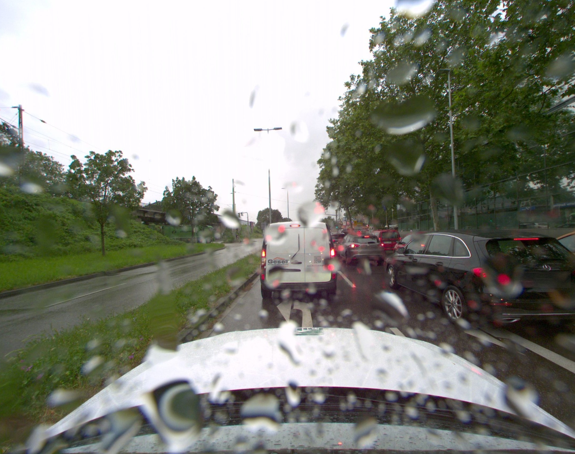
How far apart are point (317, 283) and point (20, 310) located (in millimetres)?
10987

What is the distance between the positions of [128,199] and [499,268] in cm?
2035

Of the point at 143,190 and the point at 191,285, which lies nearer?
the point at 191,285

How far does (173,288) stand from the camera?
6.92m

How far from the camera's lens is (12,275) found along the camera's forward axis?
11.0 m

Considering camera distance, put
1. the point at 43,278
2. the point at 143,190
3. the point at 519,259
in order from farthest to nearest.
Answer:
1. the point at 143,190
2. the point at 43,278
3. the point at 519,259

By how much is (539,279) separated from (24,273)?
17097mm

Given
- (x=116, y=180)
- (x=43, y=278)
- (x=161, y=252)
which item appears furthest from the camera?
(x=161, y=252)

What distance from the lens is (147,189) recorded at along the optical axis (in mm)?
20239

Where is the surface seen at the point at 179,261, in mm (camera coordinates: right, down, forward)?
(-8755, 2778, 21358)

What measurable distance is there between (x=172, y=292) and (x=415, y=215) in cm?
4219

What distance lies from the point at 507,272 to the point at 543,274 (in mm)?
501

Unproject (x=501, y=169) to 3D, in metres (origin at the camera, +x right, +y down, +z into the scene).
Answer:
(12.48, -3.33, 14.42)

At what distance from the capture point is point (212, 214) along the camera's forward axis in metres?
31.9

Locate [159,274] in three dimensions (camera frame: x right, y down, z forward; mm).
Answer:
(-5775, 2131, 11893)

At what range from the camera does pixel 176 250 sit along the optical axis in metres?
24.1

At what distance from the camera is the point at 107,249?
73.6 ft

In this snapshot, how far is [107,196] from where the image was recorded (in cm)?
1904

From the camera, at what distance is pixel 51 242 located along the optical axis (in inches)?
790

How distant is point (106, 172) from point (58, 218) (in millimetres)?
11811

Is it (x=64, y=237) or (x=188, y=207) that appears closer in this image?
(x=64, y=237)

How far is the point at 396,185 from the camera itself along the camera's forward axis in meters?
23.2

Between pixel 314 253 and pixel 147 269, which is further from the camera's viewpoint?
pixel 147 269
